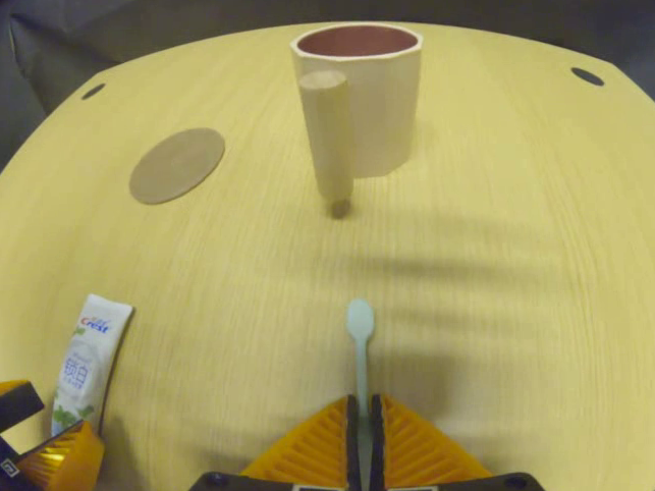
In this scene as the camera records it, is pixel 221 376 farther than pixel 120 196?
No

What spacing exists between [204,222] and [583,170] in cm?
30.4

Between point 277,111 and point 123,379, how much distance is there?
276mm

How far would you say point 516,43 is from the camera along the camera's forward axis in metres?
0.379

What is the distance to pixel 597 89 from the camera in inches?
11.93

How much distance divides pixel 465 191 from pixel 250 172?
0.156 m

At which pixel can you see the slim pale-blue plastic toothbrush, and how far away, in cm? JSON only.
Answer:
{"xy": [361, 340], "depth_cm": 16.2}

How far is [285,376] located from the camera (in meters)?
0.160

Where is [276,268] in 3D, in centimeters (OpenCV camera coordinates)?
(-3.0, 1.5, 19.6)

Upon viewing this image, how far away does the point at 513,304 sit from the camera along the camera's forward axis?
0.543ft

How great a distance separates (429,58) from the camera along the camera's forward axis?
337 mm

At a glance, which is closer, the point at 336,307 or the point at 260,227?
the point at 336,307

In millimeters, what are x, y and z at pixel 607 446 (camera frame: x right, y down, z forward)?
(159, 127, 105)

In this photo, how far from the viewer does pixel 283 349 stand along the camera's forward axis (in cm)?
16.8

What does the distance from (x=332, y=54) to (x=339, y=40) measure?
1.3 cm

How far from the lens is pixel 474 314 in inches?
6.54

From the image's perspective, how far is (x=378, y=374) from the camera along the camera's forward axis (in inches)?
6.10
